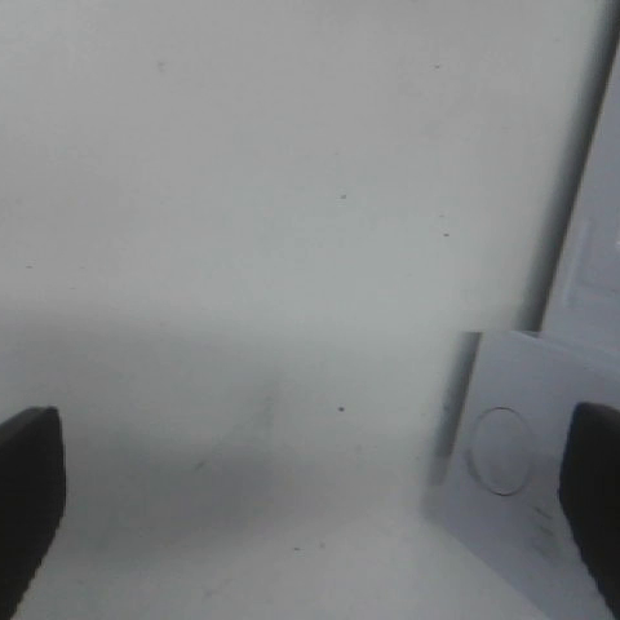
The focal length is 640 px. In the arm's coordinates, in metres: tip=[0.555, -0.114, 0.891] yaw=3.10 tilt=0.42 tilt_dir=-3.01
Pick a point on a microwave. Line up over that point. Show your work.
Microwave: pixel (587, 485)
Going straight down, the gripper lands at: (158, 267)
Error right in the image ≈ 0.039 m
Error up in the image ≈ 0.001 m
Image right, in the arm's axes = (cos(yaw), sin(yaw)) = (cos(3.10), sin(3.10)) = (-0.999, 0.042)
Image up, in the arm's axes = (-sin(yaw), cos(yaw)) = (-0.042, -0.999)
Move = error right × image right + error up × image up = 0.039 × (-0.999, 0.042) + 0.001 × (-0.042, -0.999) = (-0.039, 0.001) m
New position = tip + move = (0.555, -0.114) + (-0.039, 0.001) = (0.516, -0.113) m
Length of the move = √((-0.039)² + 0.001²) = 0.039 m
Lined up already (within 0.02 m)? 0.039 ≥ 0.02, so no
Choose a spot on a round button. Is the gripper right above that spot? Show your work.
Round button: pixel (500, 452)
Going straight down, the gripper lands at: (158, 267)
Error right in the image ≈ 0.130 m
Error up in the image ≈ -0.081 m
Image right, in the arm's axes = (cos(yaw), sin(yaw)) = (cos(3.10), sin(3.10)) = (-0.999, 0.042)
Image up, in the arm's axes = (-sin(yaw), cos(yaw)) = (-0.042, -0.999)
Move = error right × image right + error up × image up = 0.130 × (-0.999, 0.042) + (-0.081) × (-0.042, -0.999) = (-0.126, 0.086) m
New position = tip + move = (0.555, -0.114) + (-0.126, 0.086) = (0.429, -0.028) m
Length of the move = √((-0.126)² + 0.086²) = 0.153 m
Lined up (within 0.02 m)? 0.153 ≥ 0.02, so no
